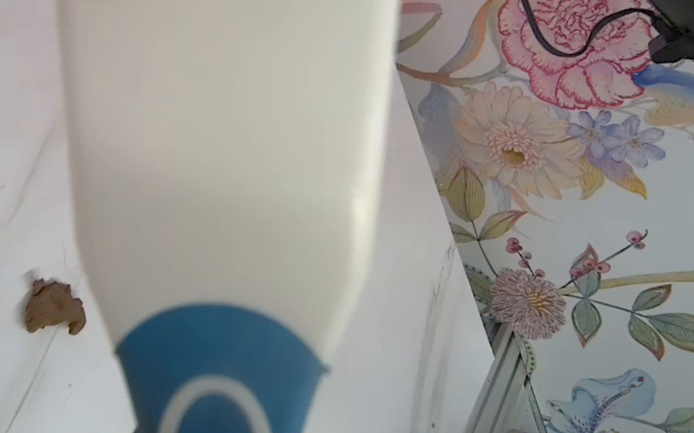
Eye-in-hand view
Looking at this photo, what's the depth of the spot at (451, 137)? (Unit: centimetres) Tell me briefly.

I'd estimate 70.0 cm.

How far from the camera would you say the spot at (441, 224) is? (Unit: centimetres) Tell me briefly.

Roughly 64.6 cm.

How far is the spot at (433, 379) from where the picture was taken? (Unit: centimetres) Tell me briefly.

Roughly 58.6 cm.

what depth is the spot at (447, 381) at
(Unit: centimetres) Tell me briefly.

It's 61.0 cm away.

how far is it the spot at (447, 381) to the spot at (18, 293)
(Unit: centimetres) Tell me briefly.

~46.1 cm

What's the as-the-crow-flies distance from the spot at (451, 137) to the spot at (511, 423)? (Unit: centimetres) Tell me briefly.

Approximately 31.6 cm.

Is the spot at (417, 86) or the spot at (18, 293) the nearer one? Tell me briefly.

The spot at (18, 293) is in front.

